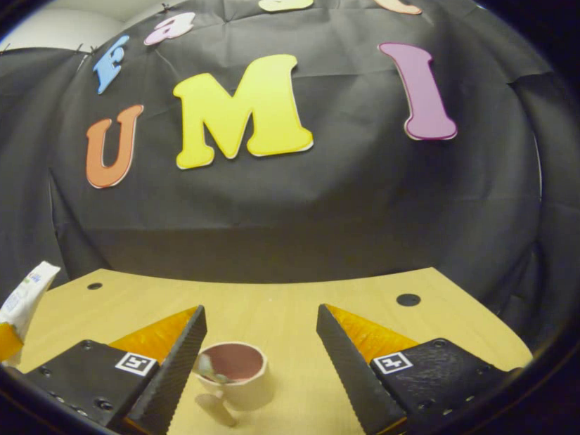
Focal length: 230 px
The distance from the camera to pixel 280,46 exceeds that to the cup at 237,373 by 22.0 cm.
The distance between the camera and pixel 320,58 comes out to 43.5 cm.
Looking at pixel 300,356 and pixel 88,131, the camera sits closer to pixel 300,356.
The distance between the camera and pixel 222,369 comes out to 22.0 cm.
Along the camera's viewing axis, pixel 136,289 is 49.7 cm out.
The real-world distance between pixel 136,289 and the cup at 237,373 is approximately 45.6 cm.
In this image, the depth of pixel 261,94 is roughly 47.3 cm.
